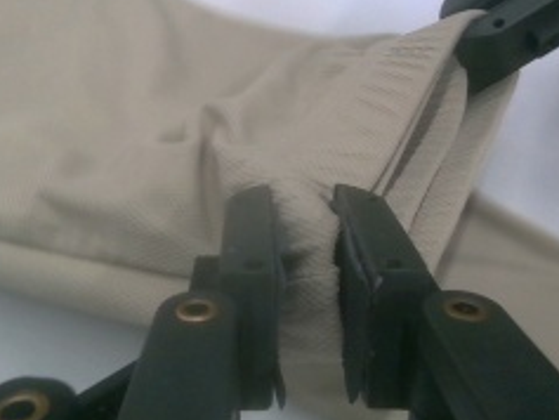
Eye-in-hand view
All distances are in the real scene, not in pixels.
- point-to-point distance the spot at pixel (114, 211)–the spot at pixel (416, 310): 4.3 inches
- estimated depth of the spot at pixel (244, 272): 3.0 inches
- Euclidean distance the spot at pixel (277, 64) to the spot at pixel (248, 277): 6.9 inches
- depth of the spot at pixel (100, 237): 6.2 inches
